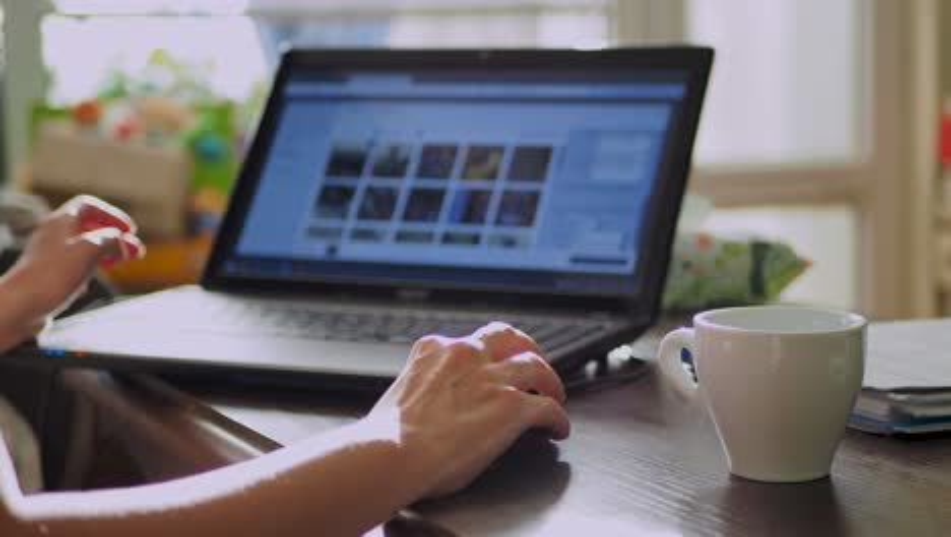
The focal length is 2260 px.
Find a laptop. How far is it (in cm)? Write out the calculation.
Position in the image: (429, 218)
Endpoints: (39, 340), (691, 127)
Size in pixels = √((691 − 39)² + (340 − 127)²) = 686 px
Real size ≈ 48.4 cm
Distance = focal length × real size ÷ size in pixels = 2260 × 48.4 ÷ 686 = 159.5 cm
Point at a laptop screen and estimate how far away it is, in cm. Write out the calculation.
Position in the image: (462, 177)
Endpoints: (250, 198), (669, 157)
Size in pixels = √((669 − 250)² + (198 − 157)²) = 421 px
Real size ≈ 30.1 cm
Distance = focal length × real size ÷ size in pixels = 2260 × 30.1 ÷ 421 = 161.6 cm
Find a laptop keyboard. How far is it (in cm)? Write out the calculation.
Position in the image: (393, 322)
Endpoints: (218, 314), (600, 330)
Size in pixels = √((600 − 218)² + (330 − 314)²) = 382 px
Real size ≈ 25.8 cm
Distance = focal length × real size ÷ size in pixels = 2260 × 25.8 ÷ 382 = 152.6 cm
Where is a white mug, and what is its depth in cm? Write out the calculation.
Position in the image: (773, 383)
Endpoints: (675, 330), (844, 426)
Size in pixels = √((844 − 675)² + (426 − 330)²) = 194 px
Real size ≈ 10.3 cm
Distance = focal length × real size ÷ size in pixels = 2260 × 10.3 ÷ 194 = 120.0 cm
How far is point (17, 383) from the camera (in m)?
1.708
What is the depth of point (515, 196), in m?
1.583
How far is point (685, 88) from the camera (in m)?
1.556
